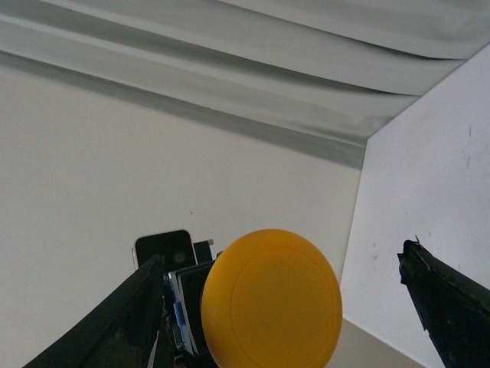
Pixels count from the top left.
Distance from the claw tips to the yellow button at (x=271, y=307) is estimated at 1 inch.
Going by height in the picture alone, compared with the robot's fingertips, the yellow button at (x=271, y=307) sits lower.
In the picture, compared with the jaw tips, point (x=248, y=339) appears lower.
